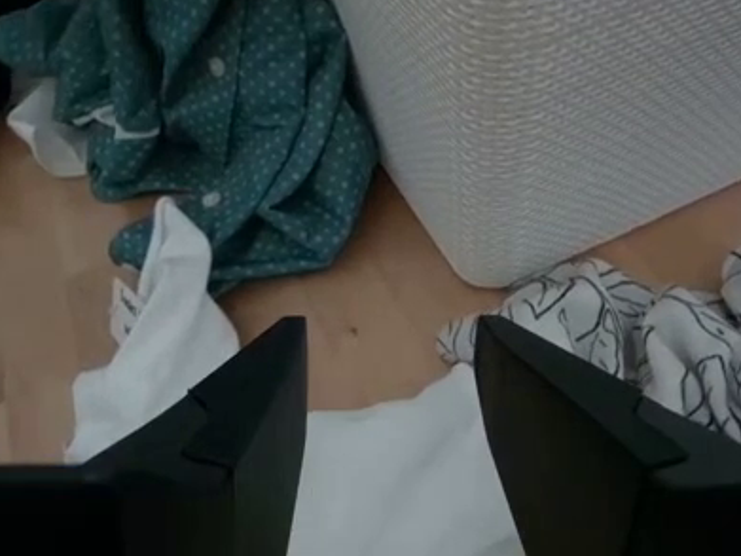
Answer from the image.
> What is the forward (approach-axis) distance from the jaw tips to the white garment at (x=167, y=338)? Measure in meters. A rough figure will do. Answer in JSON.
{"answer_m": 0.16}
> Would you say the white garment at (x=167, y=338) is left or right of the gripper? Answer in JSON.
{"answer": "left"}
